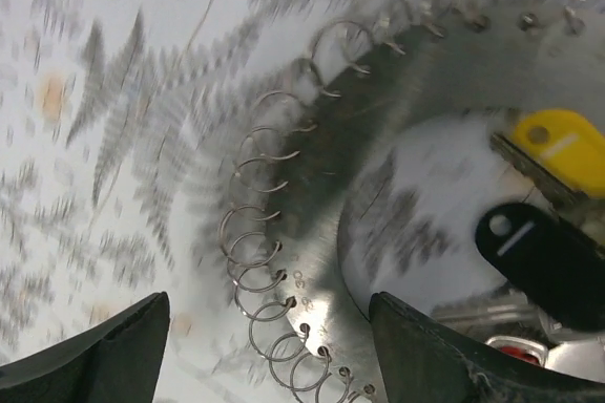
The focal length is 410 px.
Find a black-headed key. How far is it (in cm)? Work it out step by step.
Location: (537, 255)
Edges: (525, 293), (579, 230)
Size in pixels = √((579 - 525)² + (293 - 230)²) = 83 px
Real size ≈ 2.5 cm
Distance from the camera = focal length · real size / size in pixels = 410 · 2.5 / 83 = 12.3 cm
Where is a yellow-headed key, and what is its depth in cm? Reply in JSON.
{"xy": [563, 148], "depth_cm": 11.9}
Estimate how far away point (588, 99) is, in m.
0.118
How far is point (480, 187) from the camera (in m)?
0.132
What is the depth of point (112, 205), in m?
0.172
